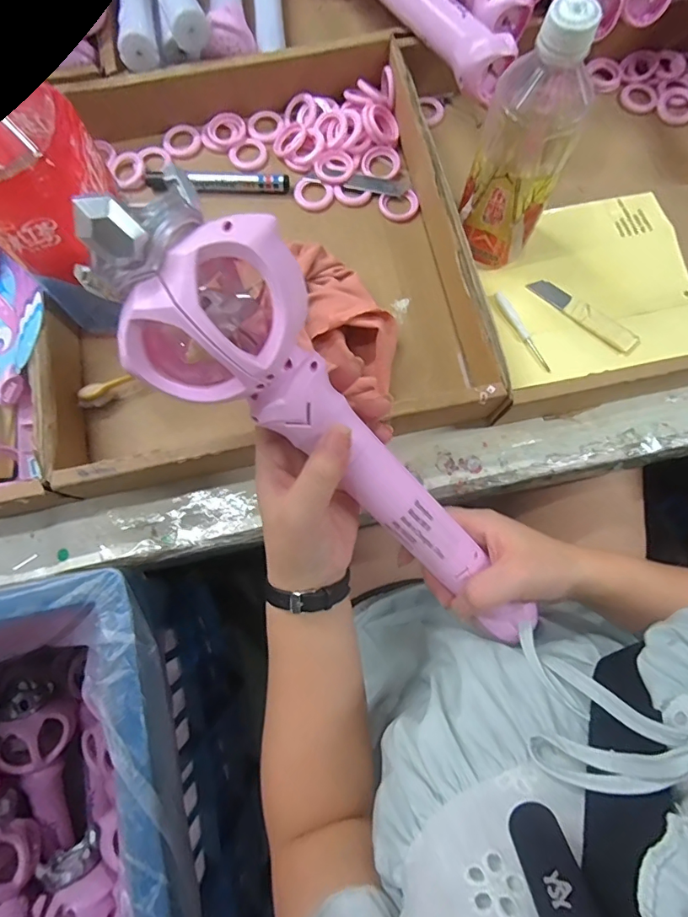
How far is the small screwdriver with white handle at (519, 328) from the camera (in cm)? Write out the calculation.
Edge pixels: (495, 293), (550, 372)
Physical size parallel to the image plane ≈ 8.5 cm
Size in pixels = √((550 - 495)² + (372 - 293)²) = 96 px
Focal length ≈ 470 px
Distance from the camera = focal length × physical size / size in pixels = 470 × 8.5 / 96 = 41.6 cm
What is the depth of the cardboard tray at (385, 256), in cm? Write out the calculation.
Edge pixels: (49, 476), (509, 387)
Physical size parallel to the image plane ≈ 40.8 cm
Size in pixels = √((509 - 49)² + (476 - 387)²) = 469 px
Distance from the camera = focal length × physical size / size in pixels = 470 × 40.8 / 469 = 40.9 cm
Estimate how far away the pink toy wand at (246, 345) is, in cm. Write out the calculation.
Edge pixels: (179, 171), (435, 576)
Physical size parallel to the image plane ≈ 28.7 cm
Size in pixels = √((435 - 179)² + (576 - 171)²) = 479 px
Distance from the camera = focal length × physical size / size in pixels = 470 × 28.7 / 479 = 28.2 cm
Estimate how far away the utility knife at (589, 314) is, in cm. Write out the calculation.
Edge pixels: (534, 282), (634, 349)
Physical size parallel to the image plane ≈ 10.7 cm
Size in pixels = √((634 - 534)² + (349 - 282)²) = 120 px
Distance from the camera = focal length × physical size / size in pixels = 470 × 10.7 / 120 = 41.9 cm
